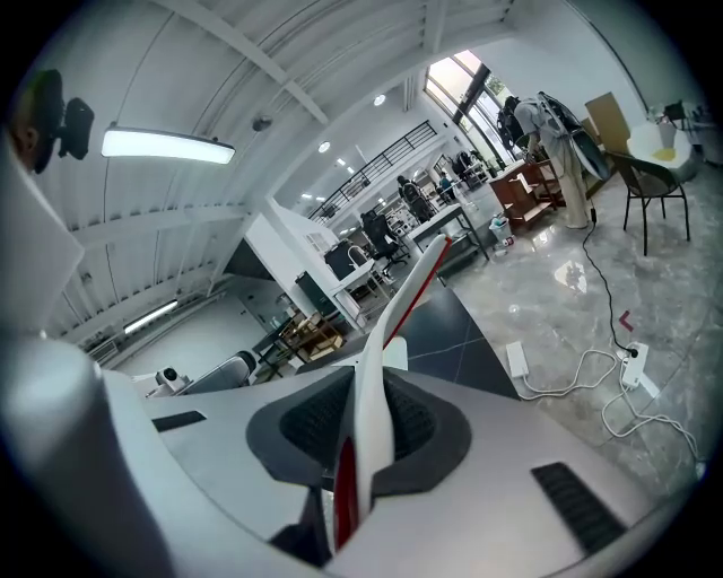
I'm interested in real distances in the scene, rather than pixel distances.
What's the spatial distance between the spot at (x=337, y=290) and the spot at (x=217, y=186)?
About 2191 mm
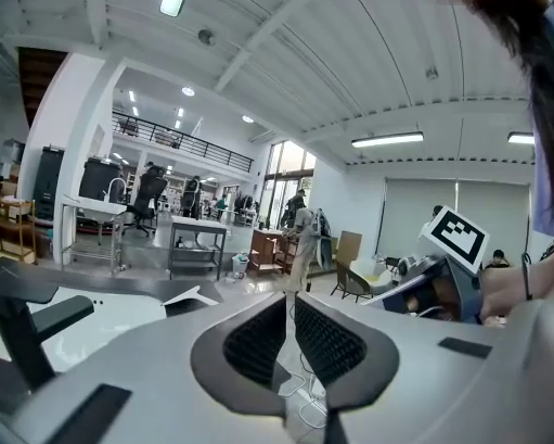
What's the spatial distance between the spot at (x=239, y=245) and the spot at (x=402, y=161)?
About 4212 mm
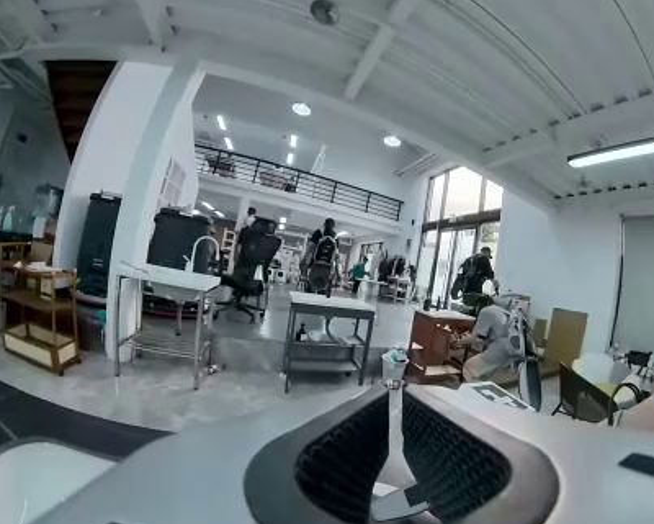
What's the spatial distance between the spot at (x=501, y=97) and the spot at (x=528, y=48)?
About 616 mm
